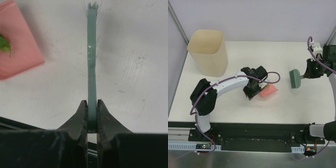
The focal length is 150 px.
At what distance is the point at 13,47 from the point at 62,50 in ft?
0.370

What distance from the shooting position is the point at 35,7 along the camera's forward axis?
36.9 cm

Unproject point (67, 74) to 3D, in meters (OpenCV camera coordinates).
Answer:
(-0.041, -0.024, 0.394)

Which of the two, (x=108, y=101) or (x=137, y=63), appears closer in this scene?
(x=137, y=63)

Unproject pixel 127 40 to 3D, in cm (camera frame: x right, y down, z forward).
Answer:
(10.3, -10.3, 34.8)

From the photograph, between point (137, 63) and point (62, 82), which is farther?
point (62, 82)

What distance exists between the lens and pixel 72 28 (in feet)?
1.196

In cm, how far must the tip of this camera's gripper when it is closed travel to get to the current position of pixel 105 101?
25.0

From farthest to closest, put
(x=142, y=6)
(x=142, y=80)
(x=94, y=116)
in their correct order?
(x=142, y=80)
(x=142, y=6)
(x=94, y=116)

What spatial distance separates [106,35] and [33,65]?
0.189 metres

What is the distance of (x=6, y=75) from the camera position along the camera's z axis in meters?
0.382

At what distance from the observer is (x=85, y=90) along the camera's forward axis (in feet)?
1.297

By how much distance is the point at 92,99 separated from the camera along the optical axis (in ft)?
0.387

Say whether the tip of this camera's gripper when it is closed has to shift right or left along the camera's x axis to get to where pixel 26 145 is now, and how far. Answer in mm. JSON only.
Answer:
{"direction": "left", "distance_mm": 22}

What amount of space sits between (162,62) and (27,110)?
0.377m

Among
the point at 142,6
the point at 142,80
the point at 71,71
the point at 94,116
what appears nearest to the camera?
the point at 94,116

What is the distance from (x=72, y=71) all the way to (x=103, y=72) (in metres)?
0.079

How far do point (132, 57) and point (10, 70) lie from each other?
11.77 inches

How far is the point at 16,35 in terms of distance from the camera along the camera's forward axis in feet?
1.171

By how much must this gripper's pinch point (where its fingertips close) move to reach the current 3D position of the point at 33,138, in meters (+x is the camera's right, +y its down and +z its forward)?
(-0.021, -0.007, -0.115)

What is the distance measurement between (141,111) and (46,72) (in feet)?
0.881

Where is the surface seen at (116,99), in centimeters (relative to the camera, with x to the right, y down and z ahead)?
(8.4, 3.8, 38.6)

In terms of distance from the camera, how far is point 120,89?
1.241ft

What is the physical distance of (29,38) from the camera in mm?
357

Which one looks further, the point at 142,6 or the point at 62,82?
the point at 62,82

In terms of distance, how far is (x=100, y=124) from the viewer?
87 millimetres

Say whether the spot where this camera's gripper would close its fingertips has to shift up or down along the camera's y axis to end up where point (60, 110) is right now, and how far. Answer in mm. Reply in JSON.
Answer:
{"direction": "down", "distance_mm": 54}
